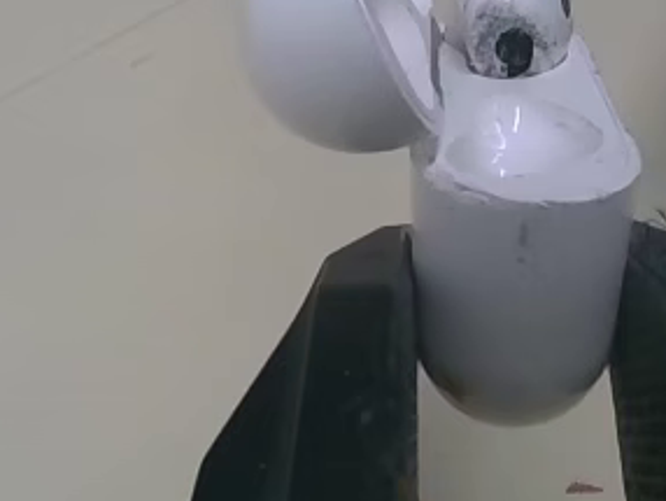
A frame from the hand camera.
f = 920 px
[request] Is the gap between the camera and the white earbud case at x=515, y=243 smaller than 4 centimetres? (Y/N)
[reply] N.
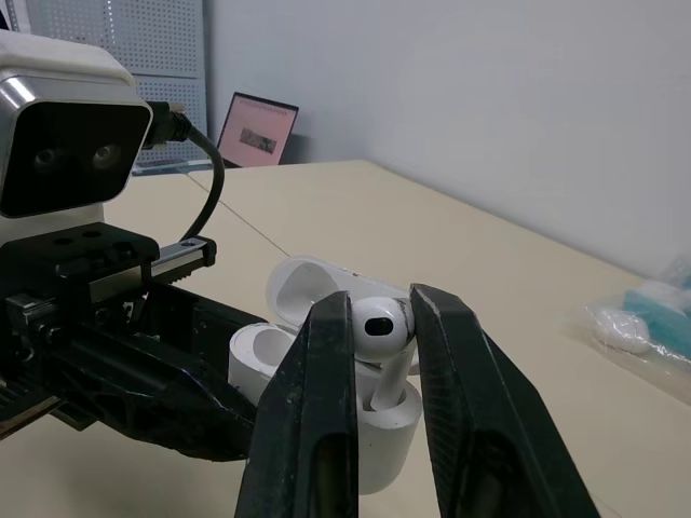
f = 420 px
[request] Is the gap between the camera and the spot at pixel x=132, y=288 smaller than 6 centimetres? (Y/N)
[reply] N.
